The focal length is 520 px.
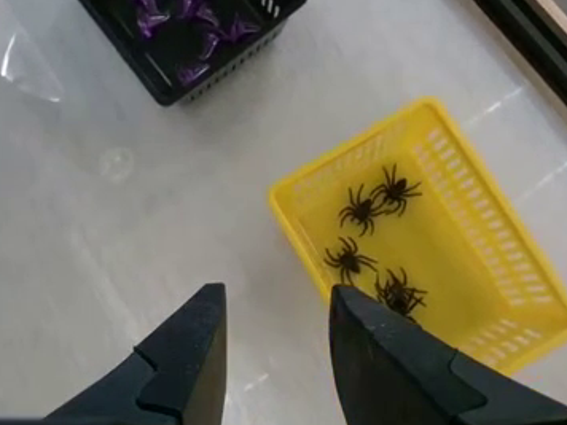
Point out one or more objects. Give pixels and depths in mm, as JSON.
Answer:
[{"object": "yellow plastic basket", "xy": [445, 245], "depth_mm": 341}, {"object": "black plastic basket", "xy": [183, 7], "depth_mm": 365}]

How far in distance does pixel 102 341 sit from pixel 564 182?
323mm

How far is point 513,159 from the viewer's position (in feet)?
1.171

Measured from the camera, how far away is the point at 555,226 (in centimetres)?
35.0

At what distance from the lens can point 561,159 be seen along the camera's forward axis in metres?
0.357

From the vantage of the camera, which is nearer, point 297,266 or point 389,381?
point 389,381

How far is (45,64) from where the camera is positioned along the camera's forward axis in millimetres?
363

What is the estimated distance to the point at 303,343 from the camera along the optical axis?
33.5 cm

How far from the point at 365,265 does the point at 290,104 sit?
0.121 meters

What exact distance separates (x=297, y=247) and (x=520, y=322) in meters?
0.142

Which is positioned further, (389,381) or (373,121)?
(373,121)

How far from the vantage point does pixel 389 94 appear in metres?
0.362

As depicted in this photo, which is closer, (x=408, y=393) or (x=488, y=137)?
(x=408, y=393)

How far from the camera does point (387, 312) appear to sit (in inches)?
3.61

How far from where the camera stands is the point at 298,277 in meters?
0.342

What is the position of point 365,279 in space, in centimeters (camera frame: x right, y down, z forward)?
(5.1, 4.3, 33.6)

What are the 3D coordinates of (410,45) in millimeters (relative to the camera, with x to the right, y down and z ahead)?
(86, -115, 368)

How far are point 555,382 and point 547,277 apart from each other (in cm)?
8.9
